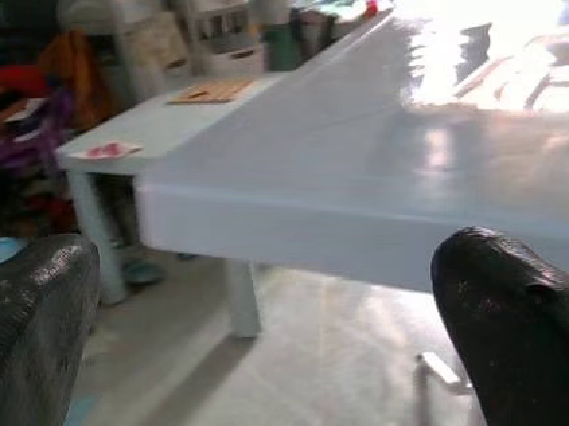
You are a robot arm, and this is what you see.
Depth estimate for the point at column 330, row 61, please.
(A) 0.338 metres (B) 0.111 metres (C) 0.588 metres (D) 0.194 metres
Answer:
(C)
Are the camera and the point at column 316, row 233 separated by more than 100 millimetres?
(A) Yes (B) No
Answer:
(A)
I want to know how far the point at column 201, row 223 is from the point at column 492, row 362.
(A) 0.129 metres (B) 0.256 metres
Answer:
(B)
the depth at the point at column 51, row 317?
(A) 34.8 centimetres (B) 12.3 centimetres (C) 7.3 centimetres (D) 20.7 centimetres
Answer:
(C)
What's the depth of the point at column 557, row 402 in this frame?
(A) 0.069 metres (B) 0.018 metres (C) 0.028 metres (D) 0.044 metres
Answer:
(A)
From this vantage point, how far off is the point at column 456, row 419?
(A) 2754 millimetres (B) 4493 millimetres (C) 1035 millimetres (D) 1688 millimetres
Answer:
(C)
